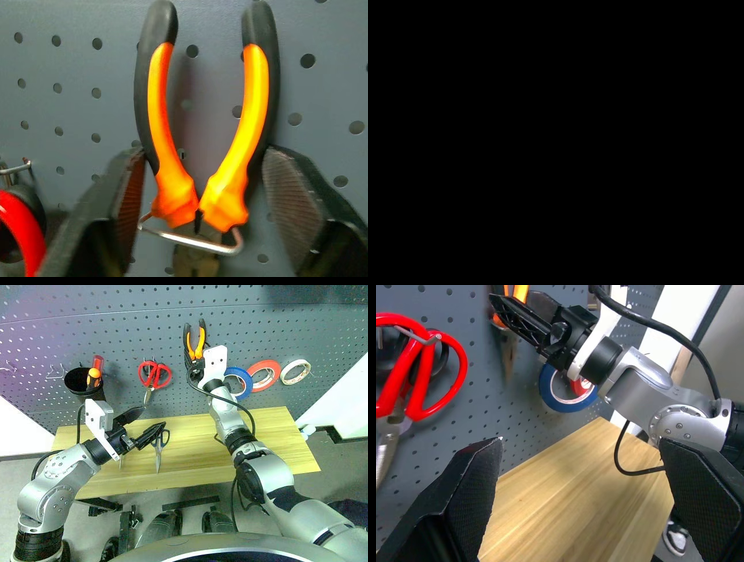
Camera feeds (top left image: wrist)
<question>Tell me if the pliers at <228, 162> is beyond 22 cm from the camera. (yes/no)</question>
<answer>no</answer>
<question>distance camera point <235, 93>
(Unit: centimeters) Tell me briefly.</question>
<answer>Point <235, 93> appears at a camera distance of 11 cm.</answer>
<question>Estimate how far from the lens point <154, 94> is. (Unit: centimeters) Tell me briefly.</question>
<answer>Looking through the camera, point <154, 94> is about 9 cm away.</answer>
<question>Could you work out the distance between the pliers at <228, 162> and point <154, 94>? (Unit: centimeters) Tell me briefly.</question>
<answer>The estimated distance from point <154, 94> to the pliers at <228, 162> is 4 cm.</answer>
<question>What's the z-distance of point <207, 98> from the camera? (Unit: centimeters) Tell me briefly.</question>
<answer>Measured from the camera, point <207, 98> is 11 cm away.</answer>
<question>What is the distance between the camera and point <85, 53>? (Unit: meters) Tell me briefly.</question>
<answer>From where the picture was taken, point <85, 53> is about 0.12 m away.</answer>
